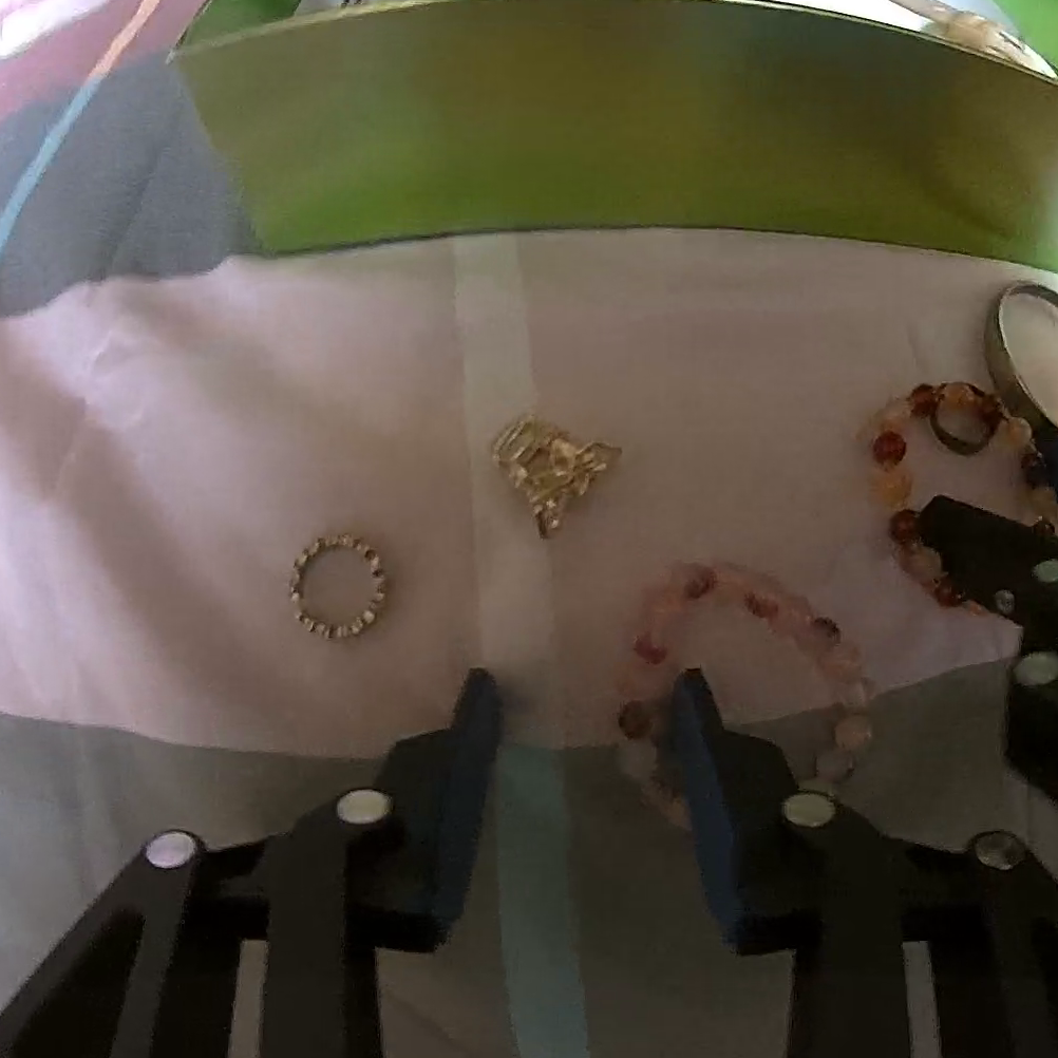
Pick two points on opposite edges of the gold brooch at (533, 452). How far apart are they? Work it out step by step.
Actual size: about 2.3 cm
Endpoints: (506, 429), (585, 497)
Size in pixels = sqrt((585 - 506)^2 + (497 - 429)^2) = 104 px
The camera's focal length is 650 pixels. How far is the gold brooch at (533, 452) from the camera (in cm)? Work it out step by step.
Distance = focal length * actual size / size in pixels = 650 * 2.3 / 104 = 14.4 cm
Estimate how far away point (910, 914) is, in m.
0.062
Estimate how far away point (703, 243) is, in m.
0.158
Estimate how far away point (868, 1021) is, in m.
0.043
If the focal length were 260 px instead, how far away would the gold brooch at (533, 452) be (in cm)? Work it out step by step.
Distance = focal length * actual size / size in pixels = 260 * 2.3 / 104 = 5.8 cm
